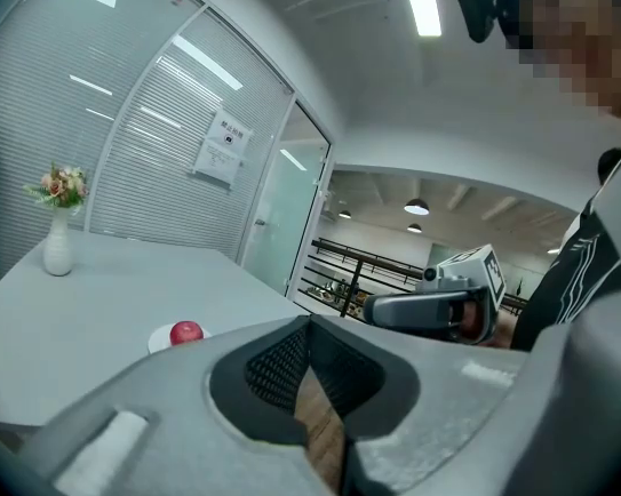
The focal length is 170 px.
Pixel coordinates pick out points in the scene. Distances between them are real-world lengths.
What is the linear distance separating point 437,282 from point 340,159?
2.490 meters

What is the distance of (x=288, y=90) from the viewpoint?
1298 mm

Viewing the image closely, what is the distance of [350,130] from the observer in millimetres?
2233

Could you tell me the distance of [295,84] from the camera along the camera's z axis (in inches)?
51.68

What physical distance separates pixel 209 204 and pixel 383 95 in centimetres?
292.3

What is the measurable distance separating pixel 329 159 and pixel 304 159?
0.449 m

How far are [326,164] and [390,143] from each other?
0.916 meters

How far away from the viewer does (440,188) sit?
3.834 metres

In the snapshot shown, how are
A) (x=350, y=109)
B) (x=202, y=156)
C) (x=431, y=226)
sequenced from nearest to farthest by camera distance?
(x=202, y=156) < (x=350, y=109) < (x=431, y=226)

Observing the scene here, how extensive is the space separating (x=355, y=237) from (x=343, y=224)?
0.583m

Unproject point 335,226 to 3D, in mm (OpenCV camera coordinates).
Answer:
(844, -707, 5712)

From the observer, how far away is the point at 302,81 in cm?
136.6

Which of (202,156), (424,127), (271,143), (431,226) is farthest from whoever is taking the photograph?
(431,226)

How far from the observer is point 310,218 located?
7.498ft

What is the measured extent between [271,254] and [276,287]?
507 mm

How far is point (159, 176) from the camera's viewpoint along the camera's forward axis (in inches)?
31.50

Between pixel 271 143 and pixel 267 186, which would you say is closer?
pixel 271 143

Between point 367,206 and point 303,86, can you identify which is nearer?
point 303,86

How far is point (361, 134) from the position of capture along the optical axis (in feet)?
6.990

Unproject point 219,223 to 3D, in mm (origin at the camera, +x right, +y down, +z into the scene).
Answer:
(-710, -182, 1243)

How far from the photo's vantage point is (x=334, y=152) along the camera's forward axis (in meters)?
2.256

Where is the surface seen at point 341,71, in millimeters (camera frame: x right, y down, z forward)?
(446, -2565, 1759)

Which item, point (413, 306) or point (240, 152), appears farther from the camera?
point (240, 152)
